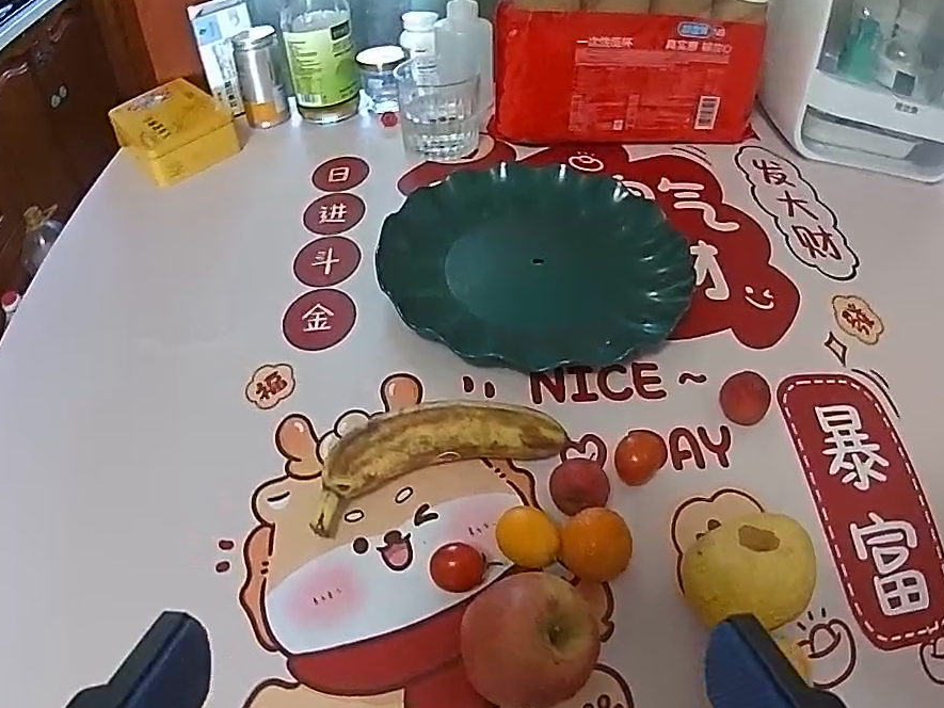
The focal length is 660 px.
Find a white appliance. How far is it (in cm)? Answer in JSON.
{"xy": [880, 38], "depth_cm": 47.5}
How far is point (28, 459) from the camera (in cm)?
41.5
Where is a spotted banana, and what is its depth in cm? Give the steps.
Position in the image: (438, 448)
Edges: (321, 488), (533, 410)
Apparent size = sqrt((533 - 321)^2 + (488 - 410)^2) = 226 px
True size ≈ 13.1 cm
Depth = focal length * true size / apparent size = 660 * 13.1 / 226 = 38.3 cm
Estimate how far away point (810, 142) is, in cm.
59.3
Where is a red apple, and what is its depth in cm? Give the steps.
Position in the image: (531, 639)
Edges: (460, 640), (601, 640)
Apparent size = 601 - 460 = 141 px
True size ≈ 6.6 cm
Depth = focal length * true size / apparent size = 660 * 6.6 / 141 = 30.9 cm
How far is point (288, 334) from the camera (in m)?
0.468
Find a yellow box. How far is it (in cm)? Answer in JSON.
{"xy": [173, 130], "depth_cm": 58.6}
